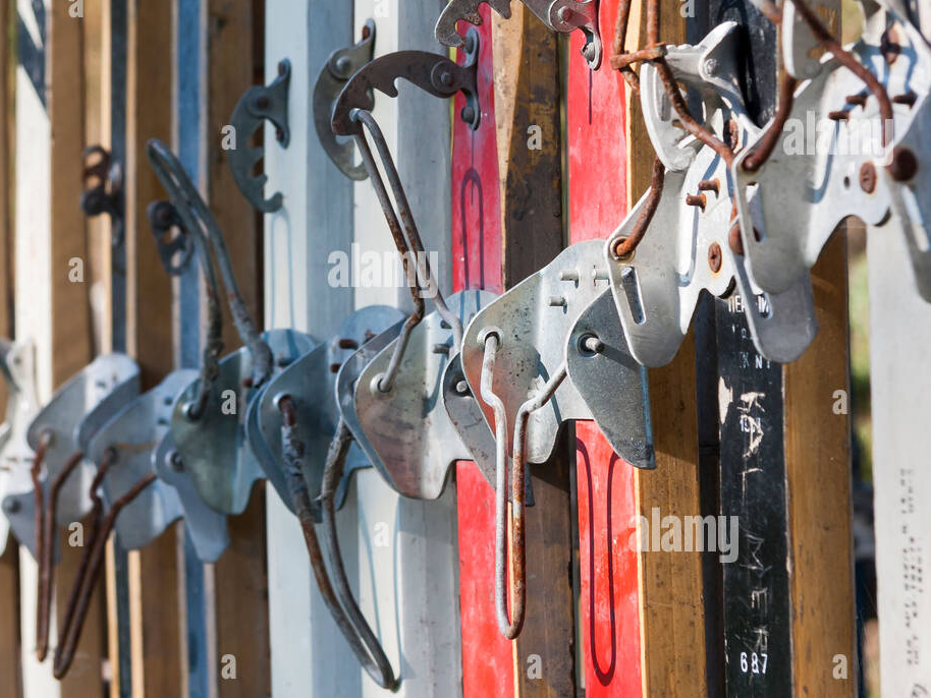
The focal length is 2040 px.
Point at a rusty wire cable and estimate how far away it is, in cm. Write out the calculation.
Position in the image: (312, 543)
Endpoints: (285, 396), (381, 687)
Apparent size = √((381 - 285)² + (687 - 396)²) = 306 px
Real size ≈ 9.8 cm
Distance from the camera = focal length × real size / apparent size = 2040 × 9.8 / 306 = 65.3 cm
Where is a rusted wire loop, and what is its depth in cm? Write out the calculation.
Position in the image: (511, 493)
Endpoints: (496, 330), (509, 636)
Apparent size = √((509 - 496)² + (636 - 330)²) = 306 px
Real size ≈ 8.4 cm
Distance from the camera = focal length × real size / apparent size = 2040 × 8.4 / 306 = 56.0 cm
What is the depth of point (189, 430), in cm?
70.0
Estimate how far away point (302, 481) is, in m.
0.657
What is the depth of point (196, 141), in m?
0.751
